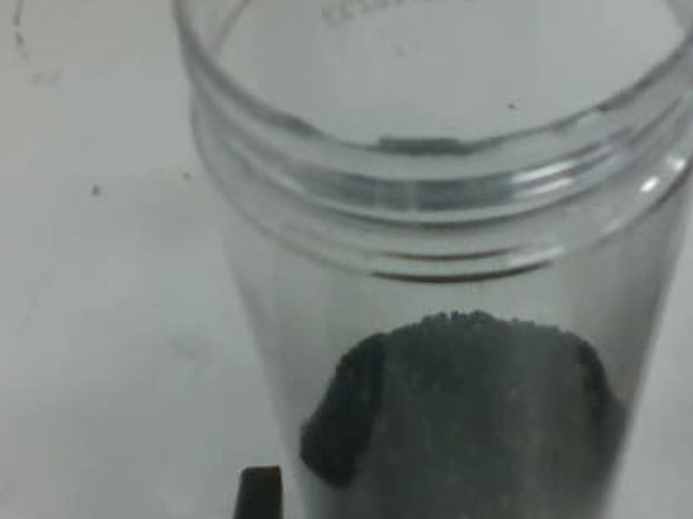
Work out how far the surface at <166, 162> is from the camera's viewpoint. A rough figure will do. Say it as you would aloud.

Thirty-five centimetres.

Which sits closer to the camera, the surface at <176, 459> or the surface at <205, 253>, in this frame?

The surface at <176, 459>.

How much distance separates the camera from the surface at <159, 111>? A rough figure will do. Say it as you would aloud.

Thirty-seven centimetres.

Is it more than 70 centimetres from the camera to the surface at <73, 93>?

Nope.

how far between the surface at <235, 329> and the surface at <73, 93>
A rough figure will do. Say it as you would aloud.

Twelve centimetres.

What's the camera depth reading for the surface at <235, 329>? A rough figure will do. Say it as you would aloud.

Thirty-one centimetres.

